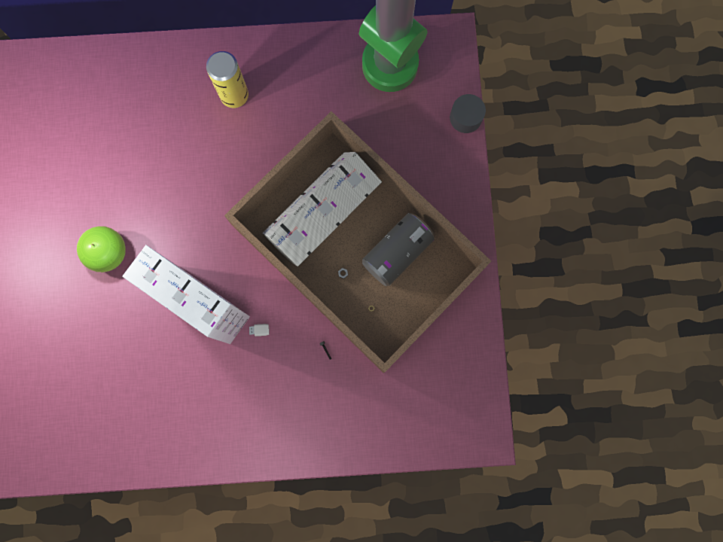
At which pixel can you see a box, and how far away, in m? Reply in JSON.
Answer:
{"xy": [321, 207], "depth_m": 1.282}

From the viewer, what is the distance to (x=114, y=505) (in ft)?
6.338

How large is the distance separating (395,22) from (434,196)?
32.8 centimetres

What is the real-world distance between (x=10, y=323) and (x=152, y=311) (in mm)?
250

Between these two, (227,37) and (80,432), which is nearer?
(80,432)

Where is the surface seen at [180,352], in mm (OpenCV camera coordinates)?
(-318, 143, 1329)

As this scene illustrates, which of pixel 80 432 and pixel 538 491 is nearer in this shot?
pixel 80 432

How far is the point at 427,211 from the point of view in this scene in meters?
1.305

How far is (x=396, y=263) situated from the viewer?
1289 millimetres

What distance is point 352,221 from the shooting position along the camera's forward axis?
1.362 metres

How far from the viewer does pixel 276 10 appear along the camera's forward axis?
5.678ft

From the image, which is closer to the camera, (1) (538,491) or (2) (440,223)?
(2) (440,223)

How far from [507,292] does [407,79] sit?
0.822 meters

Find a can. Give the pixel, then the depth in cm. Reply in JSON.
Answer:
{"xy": [398, 249], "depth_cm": 128.7}

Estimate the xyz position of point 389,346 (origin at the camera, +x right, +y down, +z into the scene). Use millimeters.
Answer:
(50, 133, 1328)

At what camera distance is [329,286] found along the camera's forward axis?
134.4cm

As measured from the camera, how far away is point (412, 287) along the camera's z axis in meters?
1.344

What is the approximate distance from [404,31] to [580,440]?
1.215 meters

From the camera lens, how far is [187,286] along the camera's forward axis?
1141mm
